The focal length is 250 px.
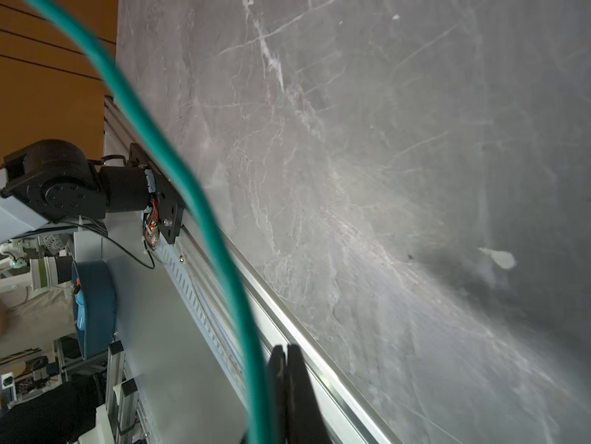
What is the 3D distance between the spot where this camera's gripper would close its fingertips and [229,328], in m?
0.209

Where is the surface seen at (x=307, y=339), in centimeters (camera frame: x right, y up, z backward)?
(1.0, -8.9, -20.6)

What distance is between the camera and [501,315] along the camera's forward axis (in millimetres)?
122

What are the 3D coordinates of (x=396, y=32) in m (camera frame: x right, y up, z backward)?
(0.056, 0.098, -0.137)

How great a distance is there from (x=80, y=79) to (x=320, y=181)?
60.6 centimetres

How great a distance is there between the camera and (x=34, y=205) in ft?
0.871

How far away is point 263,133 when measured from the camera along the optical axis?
0.213 m

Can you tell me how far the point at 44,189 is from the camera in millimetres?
262

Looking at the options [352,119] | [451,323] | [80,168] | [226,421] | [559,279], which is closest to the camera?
[559,279]

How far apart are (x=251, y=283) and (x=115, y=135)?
18.83 inches

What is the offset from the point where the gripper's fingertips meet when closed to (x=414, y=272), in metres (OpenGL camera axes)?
(0.072, 0.021, -0.050)

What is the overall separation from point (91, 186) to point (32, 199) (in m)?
0.054

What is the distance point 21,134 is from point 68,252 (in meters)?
0.364

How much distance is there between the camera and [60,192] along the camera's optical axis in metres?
0.269

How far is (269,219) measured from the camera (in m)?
0.220

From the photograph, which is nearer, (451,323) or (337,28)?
(451,323)

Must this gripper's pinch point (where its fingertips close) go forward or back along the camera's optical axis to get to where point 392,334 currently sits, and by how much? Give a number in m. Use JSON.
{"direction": "forward", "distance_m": 0.062}

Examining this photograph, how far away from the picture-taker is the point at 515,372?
12.1 cm

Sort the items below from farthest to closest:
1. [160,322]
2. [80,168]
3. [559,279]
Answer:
[160,322]
[80,168]
[559,279]

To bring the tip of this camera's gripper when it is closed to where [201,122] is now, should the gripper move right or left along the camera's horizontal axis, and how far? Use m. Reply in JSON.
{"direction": "left", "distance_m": 0.102}

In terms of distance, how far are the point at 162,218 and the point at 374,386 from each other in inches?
12.82

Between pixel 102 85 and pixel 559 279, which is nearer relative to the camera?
pixel 559 279

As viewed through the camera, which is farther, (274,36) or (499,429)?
(274,36)

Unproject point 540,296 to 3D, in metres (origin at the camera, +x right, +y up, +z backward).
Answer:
(0.105, -0.030, -0.112)

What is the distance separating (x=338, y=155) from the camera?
0.168 meters

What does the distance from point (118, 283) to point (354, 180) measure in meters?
0.660

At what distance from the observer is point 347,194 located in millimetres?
167
